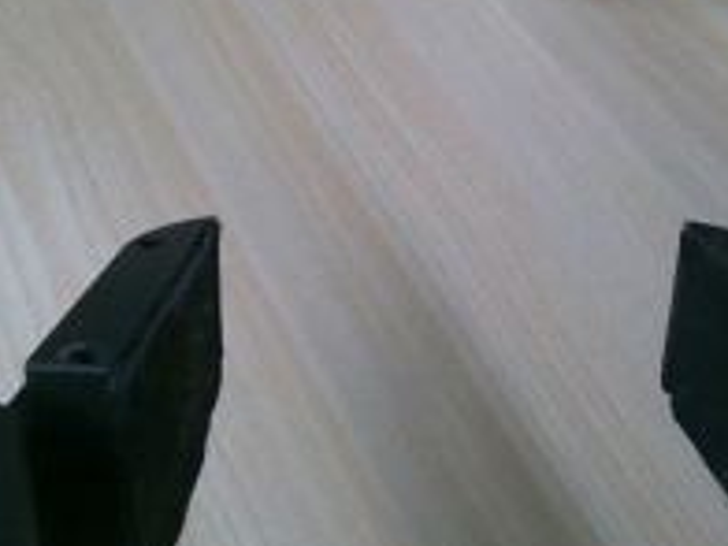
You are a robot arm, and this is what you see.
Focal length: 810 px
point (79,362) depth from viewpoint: 71 mm
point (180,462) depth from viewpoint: 85 mm
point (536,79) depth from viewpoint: 181 mm
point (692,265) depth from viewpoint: 95 mm
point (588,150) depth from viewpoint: 175 mm
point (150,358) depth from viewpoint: 75 mm
